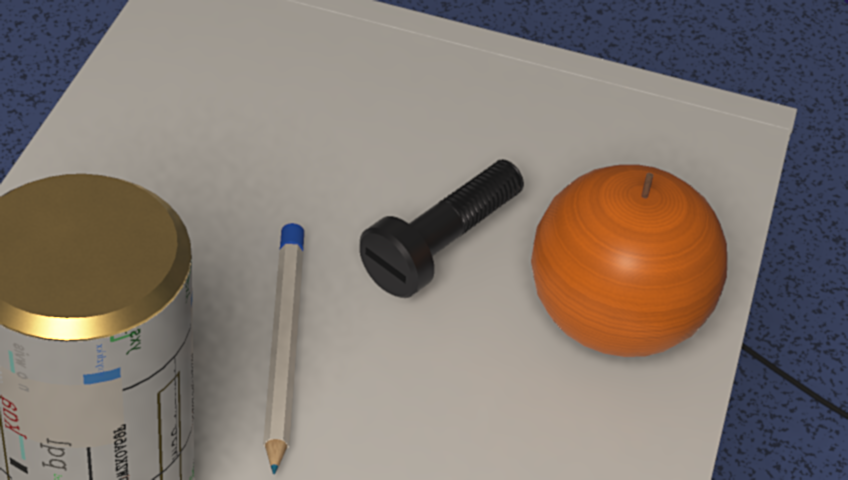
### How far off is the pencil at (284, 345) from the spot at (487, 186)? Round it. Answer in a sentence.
Measured in 3D, the distance from the spot at (487, 186) to the pencil at (284, 345) is 4 in.

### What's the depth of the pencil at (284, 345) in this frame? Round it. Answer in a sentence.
The distance between the lens and the pencil at (284, 345) is 25 in.

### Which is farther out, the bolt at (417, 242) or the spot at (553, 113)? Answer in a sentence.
Of the bolt at (417, 242) and the spot at (553, 113), the one farther from the camera is the spot at (553, 113).

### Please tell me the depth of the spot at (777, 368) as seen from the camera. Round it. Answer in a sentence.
The distance between the camera and the spot at (777, 368) comes out to 43 in.

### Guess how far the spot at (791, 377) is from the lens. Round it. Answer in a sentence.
The spot at (791, 377) appears at a camera distance of 42 in.

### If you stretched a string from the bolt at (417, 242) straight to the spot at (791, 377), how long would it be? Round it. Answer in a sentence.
The direct distance between the bolt at (417, 242) and the spot at (791, 377) works out to 19 in.

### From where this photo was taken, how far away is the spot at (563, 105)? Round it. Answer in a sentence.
The distance from the camera to the spot at (563, 105) is 30 in.

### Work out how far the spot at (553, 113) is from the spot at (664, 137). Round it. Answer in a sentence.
Going straight from the spot at (553, 113) to the spot at (664, 137) covers 2 in.

